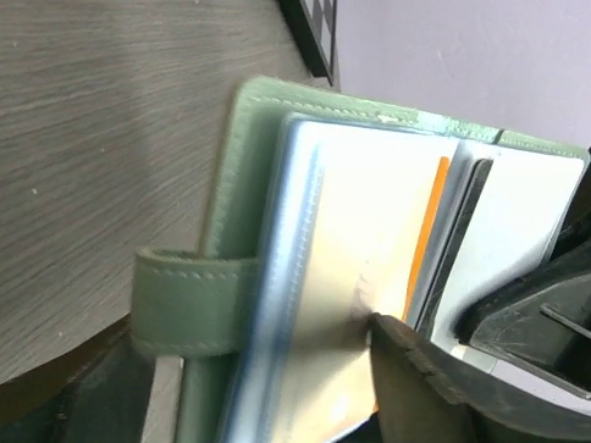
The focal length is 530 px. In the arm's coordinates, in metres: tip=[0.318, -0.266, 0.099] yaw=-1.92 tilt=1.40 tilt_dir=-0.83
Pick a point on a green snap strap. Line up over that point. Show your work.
Green snap strap: pixel (192, 291)
Where the gripper would land: (22, 326)
Offset right in the picture ≈ -0.052 m (measured in the arm's xy plane; from this camera angle, the point appears right of the landing spot)
Offset up in the picture ≈ 0.001 m
Picture right, in the arm's axes = (cos(yaw), sin(yaw)) = (cos(-1.92), sin(-1.92)) = (-0.342, -0.940)
Picture up, in the arm's axes = (-sin(yaw), cos(yaw)) = (0.940, -0.342)
Move = offset right · picture right + offset up · picture up = -0.052 · (-0.342, -0.940) + 0.001 · (0.940, -0.342) = (0.019, 0.049) m
New position = tip + move = (0.318, -0.266) + (0.019, 0.049) = (0.337, -0.217) m
Length of the move = √(0.019² + 0.049²) = 0.053 m
Lined up before moving (within 0.02 m)? 0.053 ≥ 0.02, so no
